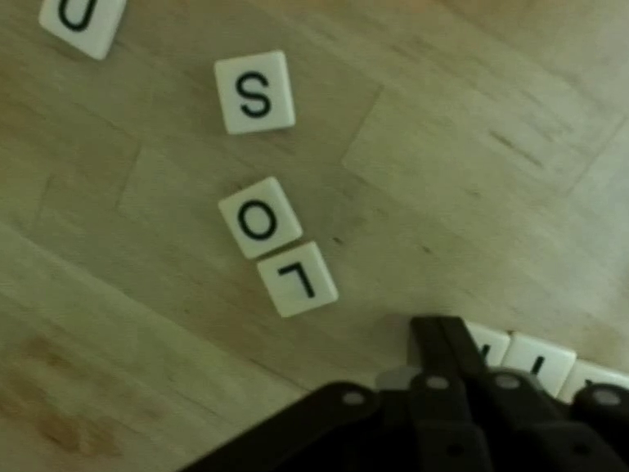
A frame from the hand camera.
What distance is the tile at [257, 211] from the camera at, in millimetres? No need to be exact.
=> 168 mm
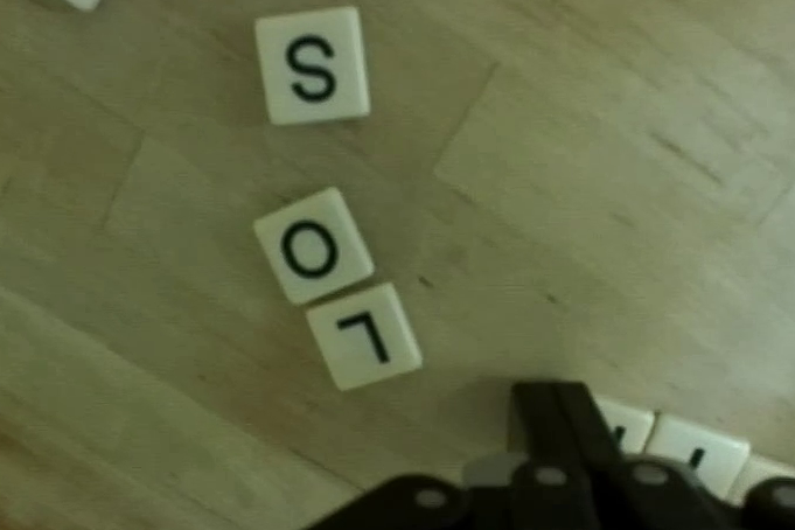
What distance is the tile at [314, 71] from the camera at, in millimetres? No need to be exact.
=> 154 mm
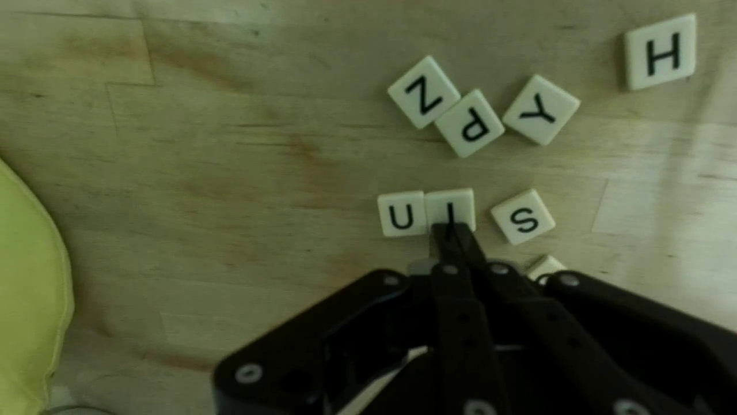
What distance is the tile at [543, 107] from the camera at, in millimetres? No need to be exact.
=> 143 mm
